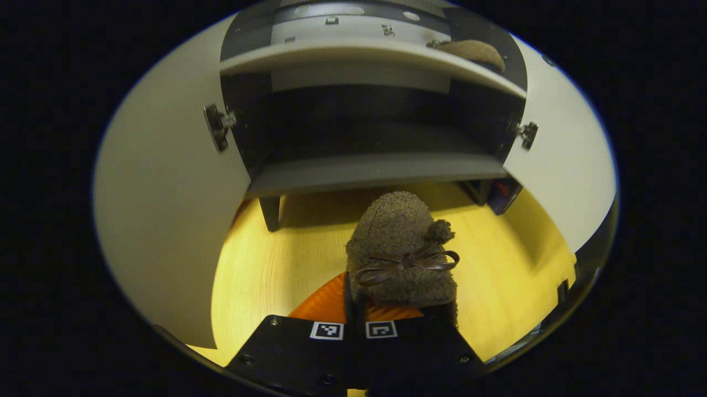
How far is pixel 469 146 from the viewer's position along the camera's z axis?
1.010 feet

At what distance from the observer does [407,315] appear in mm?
75

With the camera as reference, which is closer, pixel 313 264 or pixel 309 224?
pixel 313 264

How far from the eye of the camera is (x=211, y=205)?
0.121 meters

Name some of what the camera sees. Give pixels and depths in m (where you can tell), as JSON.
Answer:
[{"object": "wooden floor", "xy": [265, 270], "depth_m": 0.237}, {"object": "dark box", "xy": [504, 194], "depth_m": 0.282}, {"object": "shoe cabinet", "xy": [381, 165], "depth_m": 0.239}, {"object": "fuzzy brown slipper", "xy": [402, 249]}]

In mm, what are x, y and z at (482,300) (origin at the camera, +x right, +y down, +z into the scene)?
(203, 176, 178)

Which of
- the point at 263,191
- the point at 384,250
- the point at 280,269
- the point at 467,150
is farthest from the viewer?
the point at 467,150

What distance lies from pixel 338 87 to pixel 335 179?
1.075 ft

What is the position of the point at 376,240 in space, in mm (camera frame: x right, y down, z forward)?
(19, 36, 139)

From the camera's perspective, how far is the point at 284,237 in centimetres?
28.6

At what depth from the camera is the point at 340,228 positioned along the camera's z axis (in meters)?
0.301

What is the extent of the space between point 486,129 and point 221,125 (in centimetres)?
47.6

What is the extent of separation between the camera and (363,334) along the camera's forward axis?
0.191 ft

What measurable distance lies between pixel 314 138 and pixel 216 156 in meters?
0.228

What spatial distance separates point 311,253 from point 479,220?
33.6 centimetres

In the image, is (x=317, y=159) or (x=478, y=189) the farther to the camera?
(x=478, y=189)

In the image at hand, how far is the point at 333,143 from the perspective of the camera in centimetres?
30.3

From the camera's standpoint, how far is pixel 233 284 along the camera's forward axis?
8.29 inches
